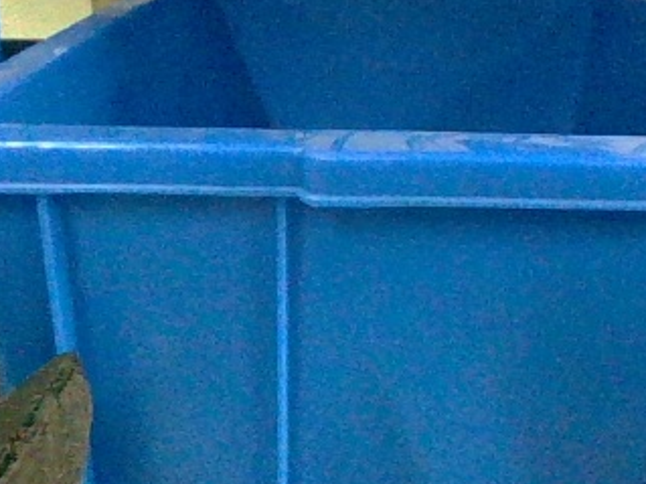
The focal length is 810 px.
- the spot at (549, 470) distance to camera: 279 millimeters
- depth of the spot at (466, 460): 277 millimeters
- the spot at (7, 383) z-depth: 258 millimeters
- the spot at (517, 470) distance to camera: 279 millimeters
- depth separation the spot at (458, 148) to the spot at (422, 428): 52 millimeters
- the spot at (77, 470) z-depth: 98 millimeters
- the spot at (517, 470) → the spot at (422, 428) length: 38 millimeters
